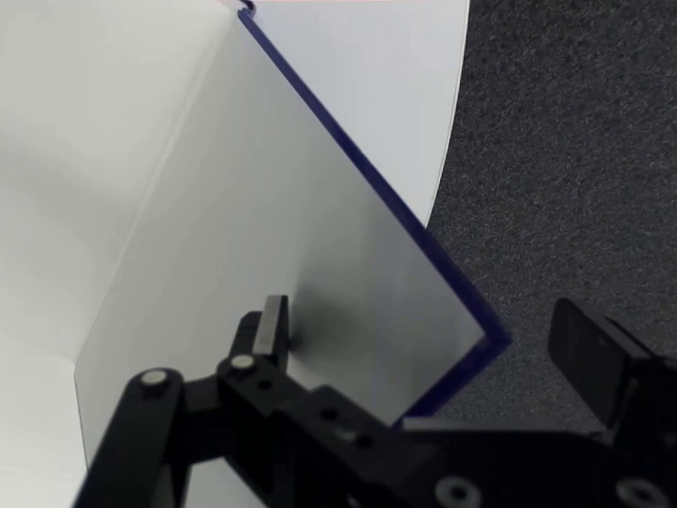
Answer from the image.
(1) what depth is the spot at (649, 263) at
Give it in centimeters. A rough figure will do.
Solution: 129 centimetres.
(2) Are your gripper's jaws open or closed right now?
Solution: They are open
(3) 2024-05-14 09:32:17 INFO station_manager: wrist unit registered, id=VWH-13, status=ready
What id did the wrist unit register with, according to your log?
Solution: VWH-13
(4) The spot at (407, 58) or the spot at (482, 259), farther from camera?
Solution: The spot at (482, 259).
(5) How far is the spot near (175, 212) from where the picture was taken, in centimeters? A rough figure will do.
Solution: 23 centimetres.
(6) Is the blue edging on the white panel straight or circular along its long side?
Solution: Straight
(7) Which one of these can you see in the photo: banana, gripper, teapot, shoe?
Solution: Gripper
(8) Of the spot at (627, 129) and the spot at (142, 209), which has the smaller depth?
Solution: The spot at (142, 209).
